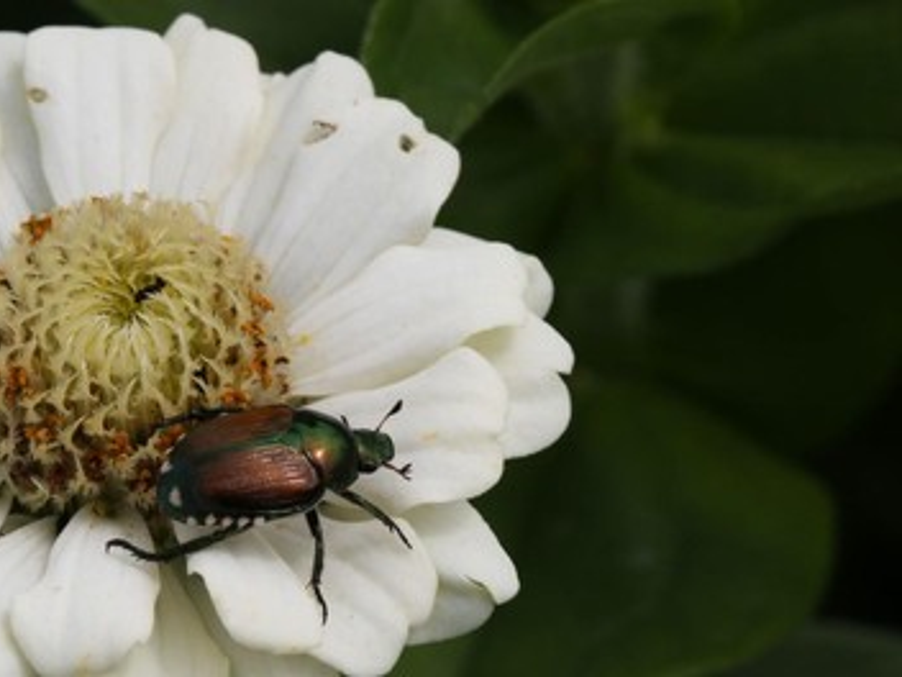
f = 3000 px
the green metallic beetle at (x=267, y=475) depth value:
0.146 metres.
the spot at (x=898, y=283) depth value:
0.205 metres.
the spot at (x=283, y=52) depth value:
0.191 metres.
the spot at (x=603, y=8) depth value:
0.167 metres.
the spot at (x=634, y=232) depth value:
0.190 metres.
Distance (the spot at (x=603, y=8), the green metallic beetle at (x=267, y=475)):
0.037 metres.
